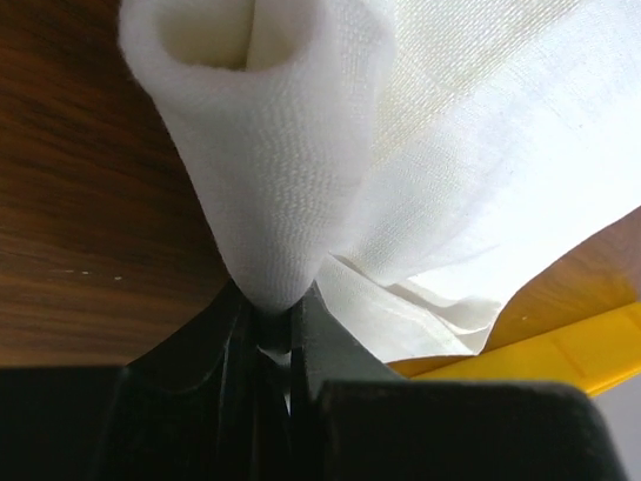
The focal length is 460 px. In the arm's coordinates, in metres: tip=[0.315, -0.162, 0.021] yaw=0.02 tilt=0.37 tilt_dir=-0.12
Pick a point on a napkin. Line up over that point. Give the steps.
Napkin: pixel (272, 152)
Where the gripper would land: (268, 257)
Gap right in the picture ≈ -0.003 m
Gap up in the picture ≈ 0.069 m
Picture right, in the arm's axes = (cos(yaw), sin(yaw)) = (cos(0.02), sin(0.02)) = (1.000, 0.020)
Picture up, in the arm's axes = (-sin(yaw), cos(yaw)) = (-0.020, 1.000)
Move = gap right × picture right + gap up × picture up = -0.003 × (1.000, 0.020) + 0.069 × (-0.020, 1.000) = (-0.004, 0.069) m
Target = tip + move = (0.315, -0.162) + (-0.004, 0.069) = (0.311, -0.093) m
Distance to move = √((-0.004)² + 0.069²) = 0.069 m
Lined up before moving (within 0.02 m)? 0.069 ≥ 0.02, so no
